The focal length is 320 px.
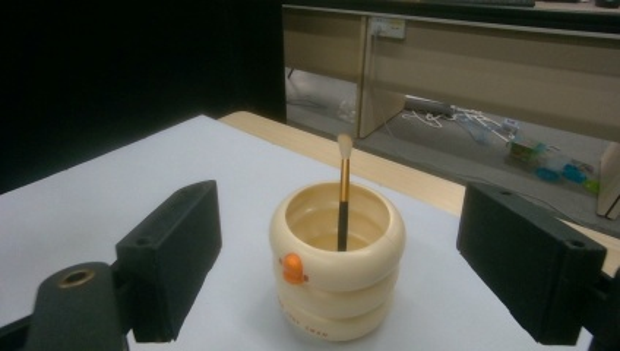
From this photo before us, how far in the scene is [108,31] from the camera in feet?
2.456

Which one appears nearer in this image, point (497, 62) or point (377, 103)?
point (497, 62)

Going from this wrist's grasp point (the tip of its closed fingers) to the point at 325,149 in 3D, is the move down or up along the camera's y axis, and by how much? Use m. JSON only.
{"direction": "up", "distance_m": 0.050}

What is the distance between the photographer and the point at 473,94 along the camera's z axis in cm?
146.8

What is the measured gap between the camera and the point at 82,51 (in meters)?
0.714

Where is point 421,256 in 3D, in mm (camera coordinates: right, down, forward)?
(117, 85, 330)

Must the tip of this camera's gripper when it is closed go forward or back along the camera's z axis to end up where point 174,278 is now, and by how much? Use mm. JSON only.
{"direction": "back", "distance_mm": 43}

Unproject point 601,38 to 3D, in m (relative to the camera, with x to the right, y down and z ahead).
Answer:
(1.040, -0.486, 1.128)

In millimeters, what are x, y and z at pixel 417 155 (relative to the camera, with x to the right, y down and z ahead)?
(615, -111, 1810)

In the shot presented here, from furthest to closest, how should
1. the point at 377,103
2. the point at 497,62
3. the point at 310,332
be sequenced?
1. the point at 377,103
2. the point at 497,62
3. the point at 310,332

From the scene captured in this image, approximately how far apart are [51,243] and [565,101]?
1.660m

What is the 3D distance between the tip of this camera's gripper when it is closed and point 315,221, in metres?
0.189

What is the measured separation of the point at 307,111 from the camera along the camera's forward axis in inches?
90.48

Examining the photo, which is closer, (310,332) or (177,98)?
(310,332)

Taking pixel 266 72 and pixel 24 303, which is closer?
pixel 24 303

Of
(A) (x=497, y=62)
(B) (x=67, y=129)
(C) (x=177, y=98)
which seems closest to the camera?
(B) (x=67, y=129)

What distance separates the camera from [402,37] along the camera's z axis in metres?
1.508

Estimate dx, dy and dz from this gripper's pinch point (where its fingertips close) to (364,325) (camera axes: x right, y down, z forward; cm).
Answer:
(3.4, 10.9, 13.2)

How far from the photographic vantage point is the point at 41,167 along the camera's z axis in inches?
27.45

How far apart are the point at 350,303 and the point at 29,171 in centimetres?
78.3

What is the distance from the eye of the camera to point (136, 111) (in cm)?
86.5

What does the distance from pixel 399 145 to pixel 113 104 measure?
59.53 inches

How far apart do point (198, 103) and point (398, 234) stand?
964mm

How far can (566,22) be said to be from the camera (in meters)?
0.763

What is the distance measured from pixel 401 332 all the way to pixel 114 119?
0.849 metres

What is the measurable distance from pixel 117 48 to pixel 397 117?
1.787 metres

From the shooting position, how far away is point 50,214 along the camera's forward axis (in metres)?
0.389
